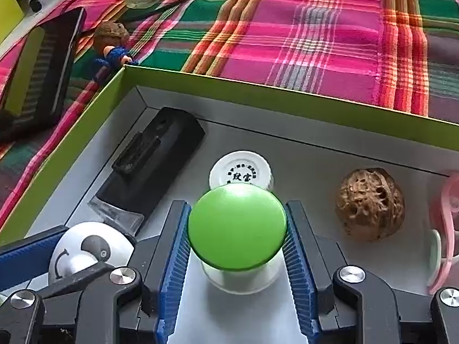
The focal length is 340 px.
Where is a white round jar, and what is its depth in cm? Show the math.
Location: (242, 173)
Edge pixels: (210, 170), (270, 170)
Span in pixels = 270 - 210 = 60 px
Real span ≈ 2.6 cm
Distance = focal length × real span / span in pixels = 340 × 2.6 / 60 = 14.7 cm
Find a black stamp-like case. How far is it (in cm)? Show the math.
Location: (153, 159)
Edge pixels: (123, 150), (172, 183)
Span in pixels = √((172 - 123)² + (183 - 150)²) = 59 px
Real span ≈ 2.9 cm
Distance = focal length × real span / span in pixels = 340 × 2.9 / 59 = 16.7 cm
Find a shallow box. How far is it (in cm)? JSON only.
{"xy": [345, 113], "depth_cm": 13.9}
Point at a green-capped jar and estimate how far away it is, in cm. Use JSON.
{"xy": [238, 225], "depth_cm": 10.7}
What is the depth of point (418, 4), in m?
0.232
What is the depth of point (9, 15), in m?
0.381
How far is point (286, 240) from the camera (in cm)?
10.6
